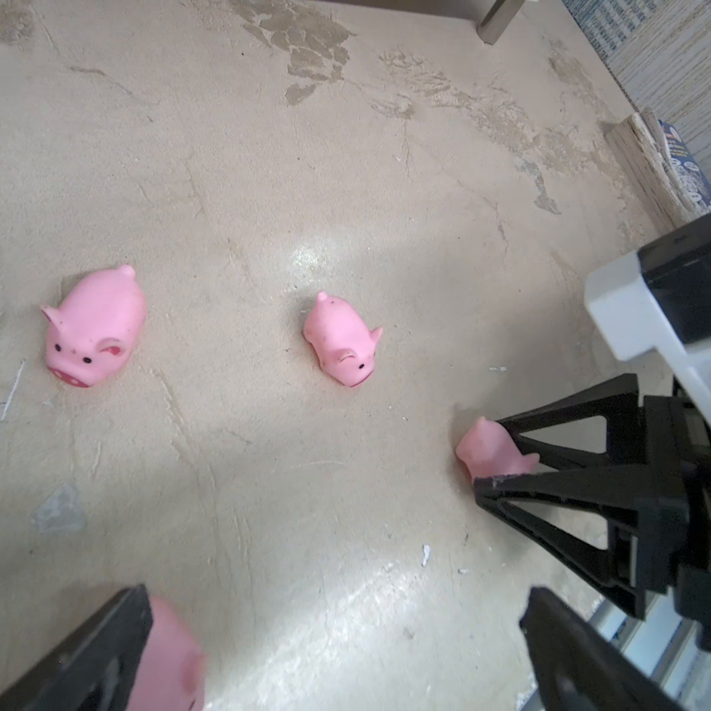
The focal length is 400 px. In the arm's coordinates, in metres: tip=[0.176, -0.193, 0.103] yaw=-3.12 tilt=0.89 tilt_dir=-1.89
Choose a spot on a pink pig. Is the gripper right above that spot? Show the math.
Pink pig: pixel (96, 319)
Spot straight below the gripper: (251, 541)
Offset right in the image ≈ -0.072 m
Offset up in the image ≈ 0.080 m
Image right, in the arm's axes = (cos(yaw), sin(yaw)) = (cos(-3.12), sin(-3.12)) = (-1.000, -0.022)
Image up, in the arm's axes = (-sin(yaw), cos(yaw)) = (0.022, -1.000)
Move = offset right × image right + offset up × image up = -0.072 × (-1.000, -0.022) + 0.080 × (0.022, -1.000) = (0.074, -0.078) m
Goal = tip + move = (0.176, -0.193) + (0.074, -0.078) = (0.250, -0.271) m
Distance to move = √(0.074² + (-0.078)²) = 0.108 m
Lined up (within 0.02 m)? 0.108 ≥ 0.02, so no
